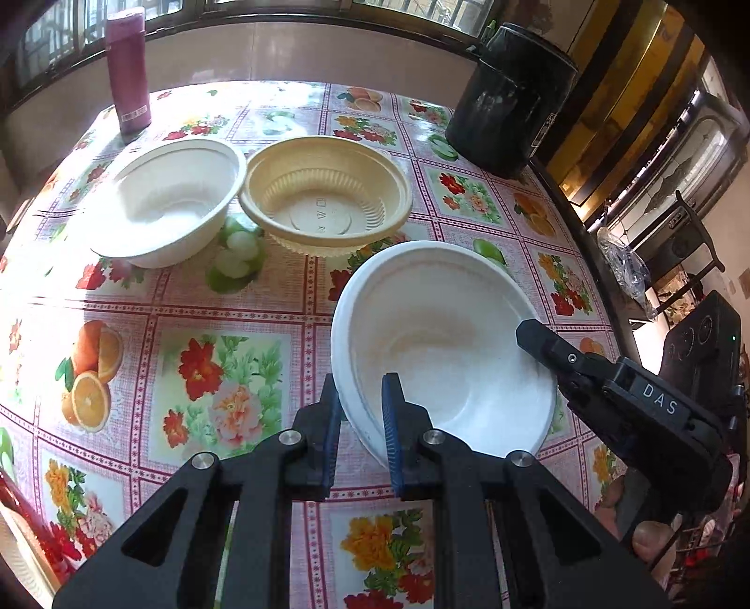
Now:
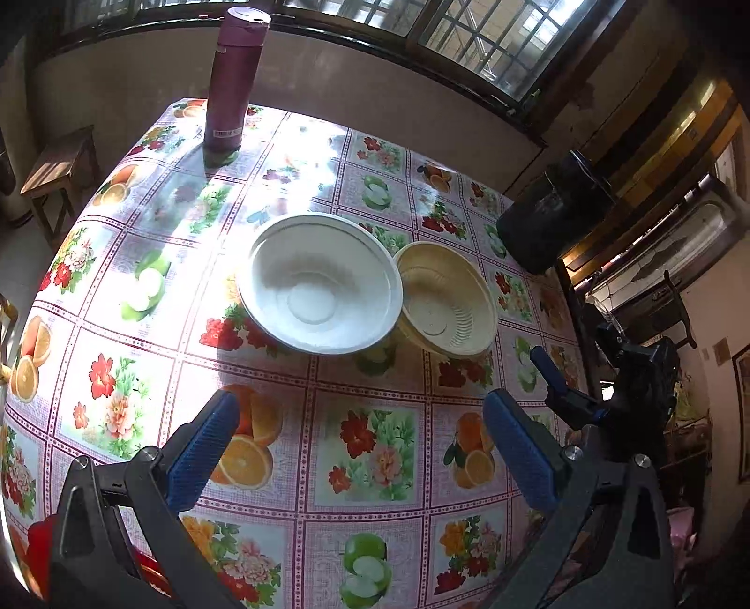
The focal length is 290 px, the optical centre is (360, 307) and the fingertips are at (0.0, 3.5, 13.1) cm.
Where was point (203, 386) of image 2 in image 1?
[70, 326]
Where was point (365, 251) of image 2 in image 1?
[218, 157]
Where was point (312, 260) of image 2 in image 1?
[179, 188]
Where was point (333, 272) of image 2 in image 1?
[198, 193]
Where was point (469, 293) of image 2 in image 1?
[377, 182]
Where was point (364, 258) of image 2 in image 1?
[218, 164]
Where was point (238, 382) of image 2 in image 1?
[95, 318]
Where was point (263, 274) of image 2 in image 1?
[129, 212]
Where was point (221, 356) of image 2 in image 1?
[87, 296]
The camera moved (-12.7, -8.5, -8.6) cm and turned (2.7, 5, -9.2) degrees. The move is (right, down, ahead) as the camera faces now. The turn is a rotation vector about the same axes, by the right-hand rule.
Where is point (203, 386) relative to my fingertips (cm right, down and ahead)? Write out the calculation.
Same point in image 1: (70, 326)
Lens distortion: too large to triangulate
Depth by eye ≈ 21.5 cm
Right of the camera ≈ -13.4 cm
Down from the camera ≈ 6.8 cm
Offset = (right, down, depth) − fingertips = (-13.4, 6.8, 21.5) − (0.0, 3.5, 13.1) = (-13.4, 3.3, 8.4) cm
Is that point where the fingertips would close? no
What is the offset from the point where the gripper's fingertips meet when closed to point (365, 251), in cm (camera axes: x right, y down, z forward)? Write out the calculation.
Same point in image 1: (218, 157)
Lens distortion: too large to triangulate
Depth by eye ≈ 29.2 cm
Right of the camera = (x − centre x) × depth ÷ focal length = (365 − 360) × 29.2 ÷ 290 = 0.5 cm
Down from the camera = (y − centre y) × depth ÷ focal length = (251 − 307) × 29.2 ÷ 290 = -5.6 cm
Offset = (right, down, depth) − fingertips = (0.5, -5.6, 29.2) − (0.0, 3.5, 13.1) = (0.5, -9.1, 16.1) cm
Is that point where the fingertips would close? no
